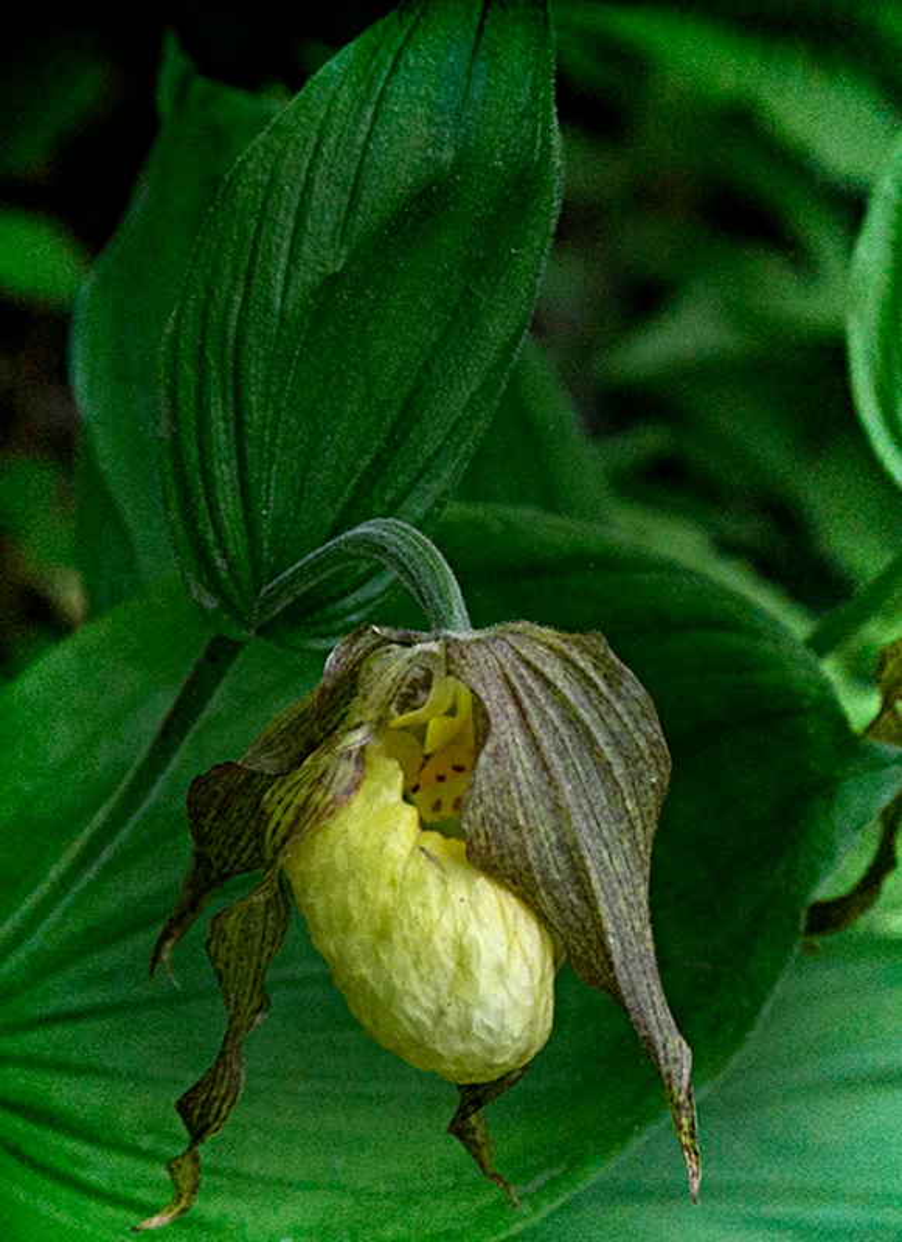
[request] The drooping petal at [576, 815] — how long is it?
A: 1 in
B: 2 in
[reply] B
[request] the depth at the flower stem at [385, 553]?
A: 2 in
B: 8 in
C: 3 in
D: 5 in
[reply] B
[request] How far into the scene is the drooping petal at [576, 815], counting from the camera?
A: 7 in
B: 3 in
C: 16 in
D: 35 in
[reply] A
